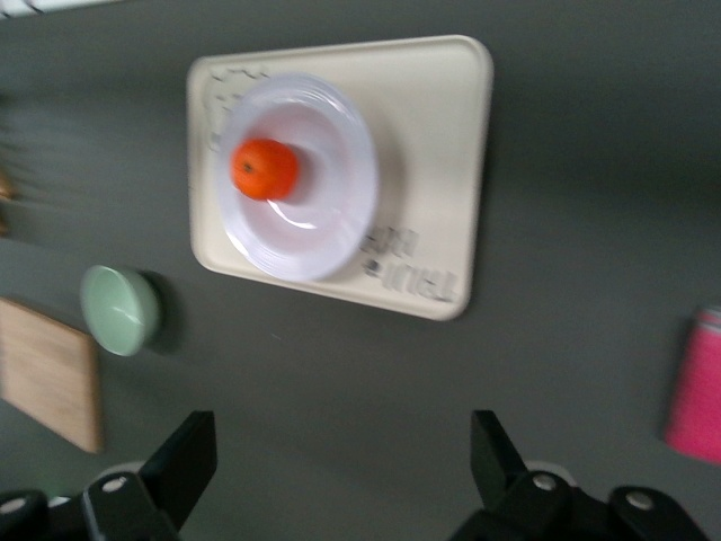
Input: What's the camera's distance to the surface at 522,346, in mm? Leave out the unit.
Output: 418
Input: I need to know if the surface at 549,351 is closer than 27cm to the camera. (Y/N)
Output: N.
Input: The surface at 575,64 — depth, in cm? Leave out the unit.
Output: 35.9
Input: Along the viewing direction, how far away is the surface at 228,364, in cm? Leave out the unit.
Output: 62.2
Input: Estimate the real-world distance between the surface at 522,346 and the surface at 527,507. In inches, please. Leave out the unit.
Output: 13.5
